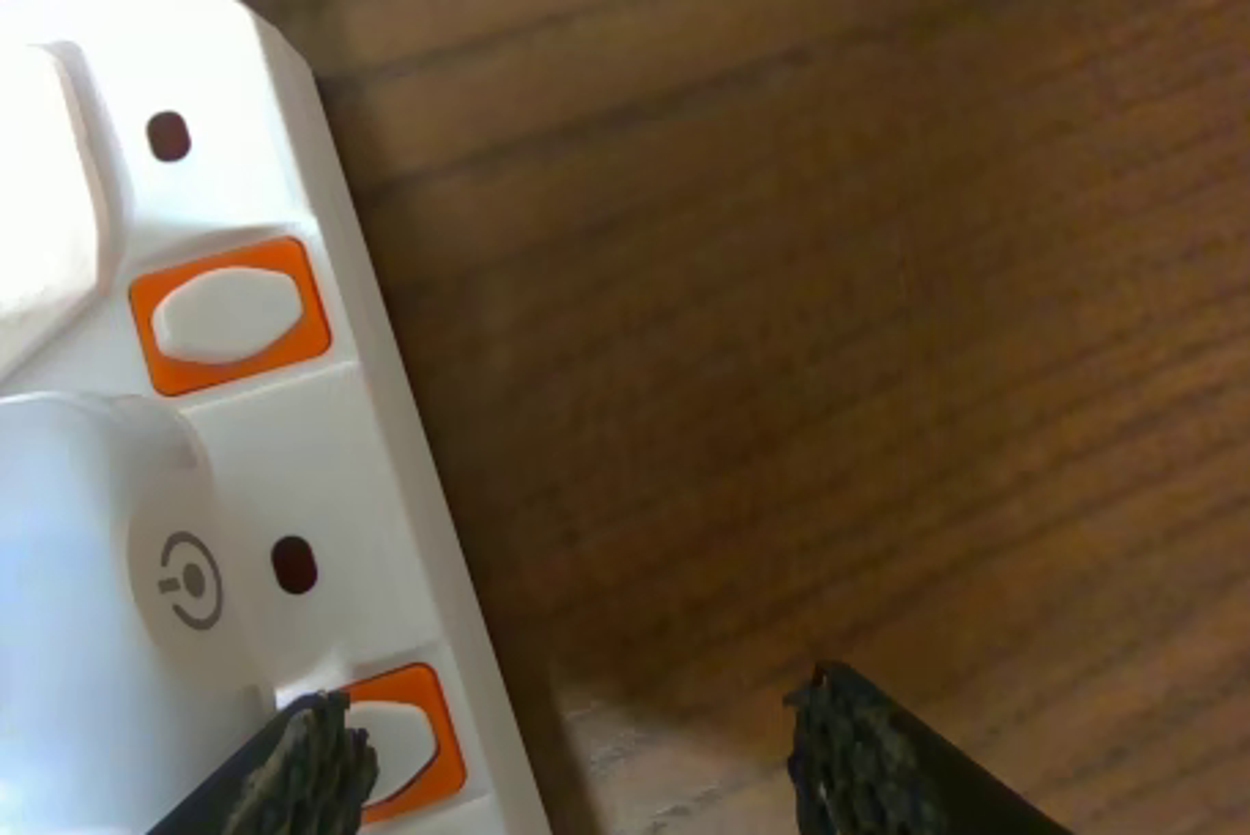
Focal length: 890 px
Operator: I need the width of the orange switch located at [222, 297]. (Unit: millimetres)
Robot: 15 millimetres
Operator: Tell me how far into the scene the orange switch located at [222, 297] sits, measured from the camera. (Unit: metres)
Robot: 0.107 metres
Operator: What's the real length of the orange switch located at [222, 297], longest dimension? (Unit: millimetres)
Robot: 22 millimetres
